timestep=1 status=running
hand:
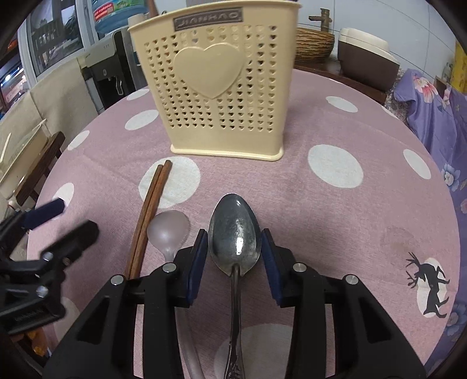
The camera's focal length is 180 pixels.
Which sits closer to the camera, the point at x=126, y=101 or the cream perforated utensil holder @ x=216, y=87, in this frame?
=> The cream perforated utensil holder @ x=216, y=87.
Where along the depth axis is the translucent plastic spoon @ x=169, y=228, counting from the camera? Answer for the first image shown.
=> 14.6 cm.
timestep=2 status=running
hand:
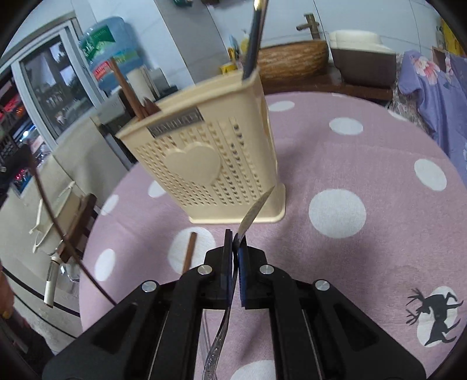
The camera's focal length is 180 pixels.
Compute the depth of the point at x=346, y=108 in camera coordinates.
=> 32.5 cm.
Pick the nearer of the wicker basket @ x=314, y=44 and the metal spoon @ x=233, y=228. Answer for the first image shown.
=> The metal spoon.
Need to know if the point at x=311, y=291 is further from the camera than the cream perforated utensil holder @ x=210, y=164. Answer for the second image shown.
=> No.
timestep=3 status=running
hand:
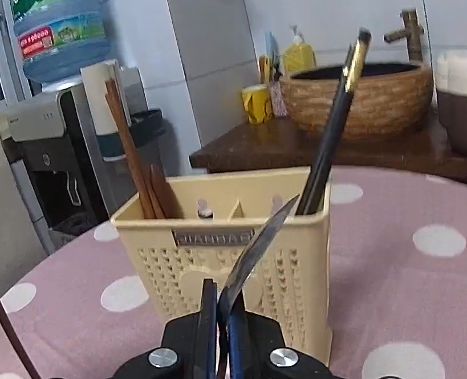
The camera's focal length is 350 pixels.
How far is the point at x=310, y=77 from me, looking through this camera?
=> 92.7 cm.
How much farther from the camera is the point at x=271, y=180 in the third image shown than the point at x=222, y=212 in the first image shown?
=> 13.3 cm.
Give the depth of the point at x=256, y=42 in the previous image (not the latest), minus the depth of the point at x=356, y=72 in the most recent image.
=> -9.6 cm.
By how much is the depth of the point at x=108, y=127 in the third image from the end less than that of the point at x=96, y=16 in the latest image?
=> 53.5 cm.
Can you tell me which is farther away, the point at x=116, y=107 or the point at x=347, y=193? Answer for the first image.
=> The point at x=116, y=107.
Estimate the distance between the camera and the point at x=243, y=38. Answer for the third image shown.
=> 110.1 cm.
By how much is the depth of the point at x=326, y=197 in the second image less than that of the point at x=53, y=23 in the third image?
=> 53.3 cm.
